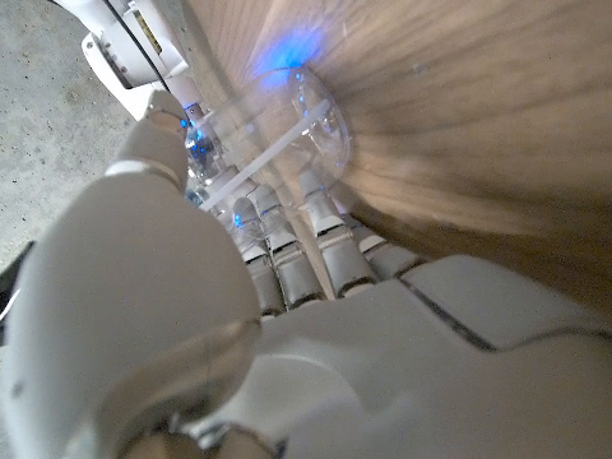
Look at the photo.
Of pixel (451,231) and pixel (93,176), the one in front from the camera's view is pixel (451,231).
From where the picture was taken, pixel (491,185) is about 84 millimeters away.
Comparing pixel (518,177) and pixel (74,186), the more distant object is pixel (74,186).
In camera coordinates, pixel (522,125) has a depth of 68 millimeters.
The camera is separated from pixel (509,264) by 97 millimeters.
The vector from pixel (491,185) to pixel (518,177) has a length of 8 millimeters.
As the crow flies, pixel (522,125) to pixel (509,264) is 44 millimeters.
